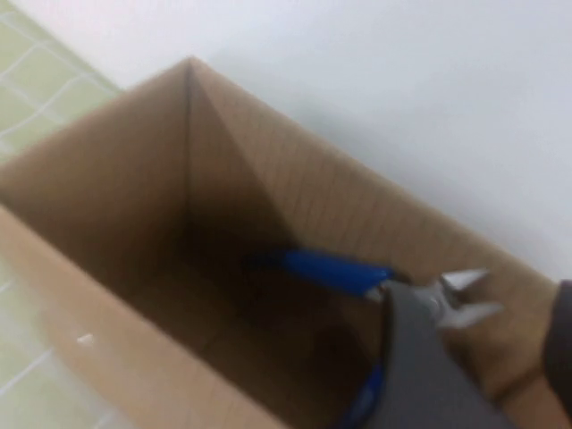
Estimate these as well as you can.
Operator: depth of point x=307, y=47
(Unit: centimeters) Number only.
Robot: 29.3
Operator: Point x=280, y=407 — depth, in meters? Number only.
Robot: 0.297
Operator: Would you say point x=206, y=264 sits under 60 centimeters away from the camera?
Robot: Yes
